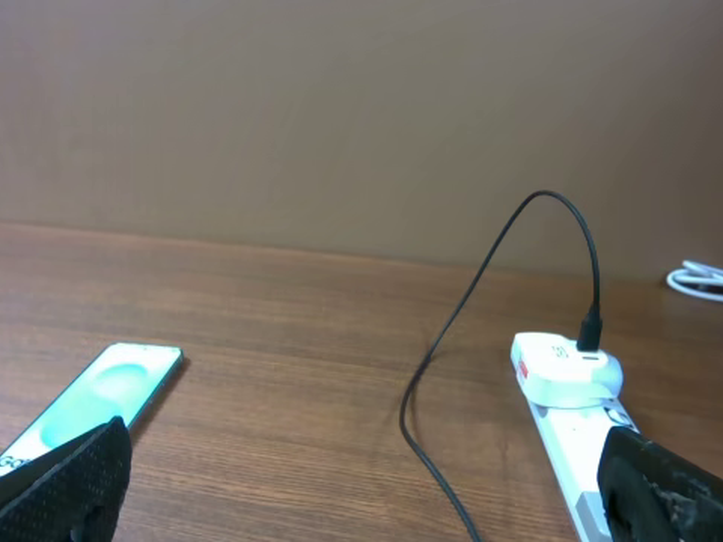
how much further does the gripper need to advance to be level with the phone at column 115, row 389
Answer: Roughly 22.9 centimetres.
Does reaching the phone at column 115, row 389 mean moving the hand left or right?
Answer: Left.
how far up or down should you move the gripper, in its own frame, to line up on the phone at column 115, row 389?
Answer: Down by 16.8 centimetres.
